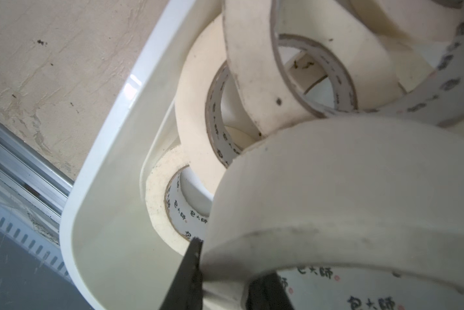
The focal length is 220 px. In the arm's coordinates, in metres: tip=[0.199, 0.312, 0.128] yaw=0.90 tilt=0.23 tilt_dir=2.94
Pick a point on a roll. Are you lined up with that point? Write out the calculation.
Roll: pixel (390, 4)
Spot straight below the gripper: (240, 151)
Error right in the image ≈ 0.082 m
Error up in the image ≈ 0.103 m
Image right, in the arm's axes = (cos(yaw), sin(yaw)) = (cos(0.90), sin(0.90)) = (0.622, 0.783)
Image up, in the arm's axes = (-sin(yaw), cos(yaw)) = (-0.783, 0.622)
Move = error right × image right + error up × image up = 0.082 × (0.622, 0.783) + 0.103 × (-0.783, 0.622) = (-0.030, 0.128) m
New position = tip + move = (0.199, 0.312) + (-0.030, 0.128) = (0.169, 0.440) m
Length of the move = √((-0.030)² + 0.128²) = 0.131 m
Lined up (within 0.02 m)? 0.131 ≥ 0.02, so no
